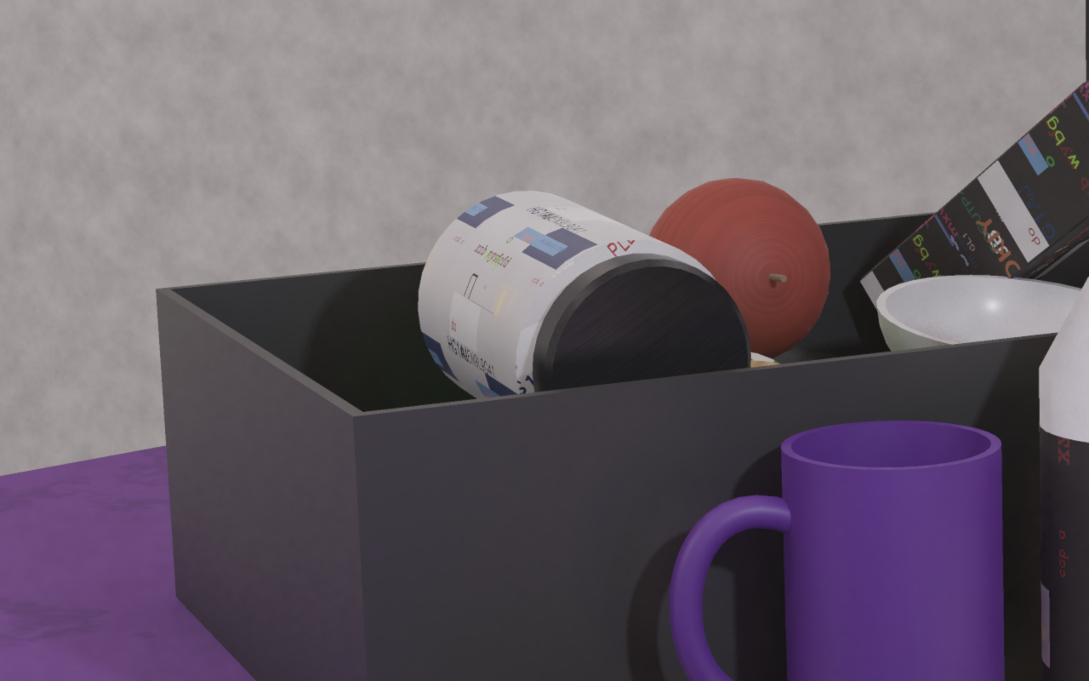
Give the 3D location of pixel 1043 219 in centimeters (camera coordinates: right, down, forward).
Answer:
(17.9, -4.4, 106.7)

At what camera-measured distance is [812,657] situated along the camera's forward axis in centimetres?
88.6

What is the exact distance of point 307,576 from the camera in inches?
37.21

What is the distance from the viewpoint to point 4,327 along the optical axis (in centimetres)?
439.9

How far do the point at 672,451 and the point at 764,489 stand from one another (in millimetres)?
34

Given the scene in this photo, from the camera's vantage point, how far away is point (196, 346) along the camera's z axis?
1.061 m

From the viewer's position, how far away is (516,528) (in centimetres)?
89.9

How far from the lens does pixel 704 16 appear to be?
378.4cm

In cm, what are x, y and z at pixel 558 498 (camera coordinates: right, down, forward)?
(0.4, 4.8, 90.3)

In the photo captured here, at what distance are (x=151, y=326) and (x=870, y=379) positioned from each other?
3.408m

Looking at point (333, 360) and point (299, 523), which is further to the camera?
point (333, 360)

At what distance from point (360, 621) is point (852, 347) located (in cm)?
38.1

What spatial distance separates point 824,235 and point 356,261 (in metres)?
2.914

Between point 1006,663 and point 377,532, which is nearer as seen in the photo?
point 377,532

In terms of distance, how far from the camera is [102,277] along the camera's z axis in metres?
4.299

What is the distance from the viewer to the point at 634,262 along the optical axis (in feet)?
3.035

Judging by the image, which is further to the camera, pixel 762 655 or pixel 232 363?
pixel 232 363

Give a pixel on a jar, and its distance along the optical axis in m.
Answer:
(568, 301), 0.922 m
